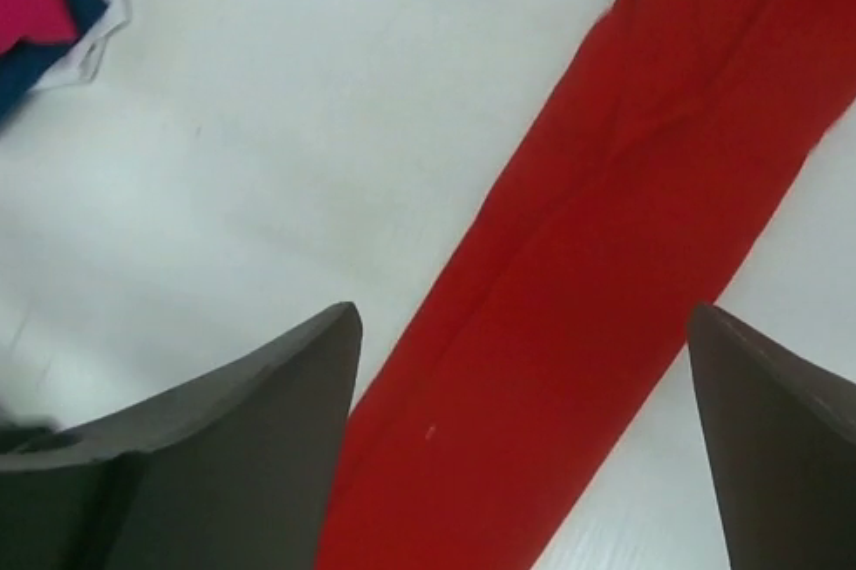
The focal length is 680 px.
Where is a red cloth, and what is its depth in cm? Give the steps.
Location: (750, 25)
Endpoints: (480, 214), (677, 353)
Size in pixels = √((677 - 480)² + (353 - 214)²) = 241 px
True size ≈ 15.9 cm
Distance from the camera = focal length · true size / size in pixels = 680 · 15.9 / 241 = 44.9 cm
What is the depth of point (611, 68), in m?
0.46
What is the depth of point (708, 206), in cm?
42.8
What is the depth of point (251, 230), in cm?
51.3
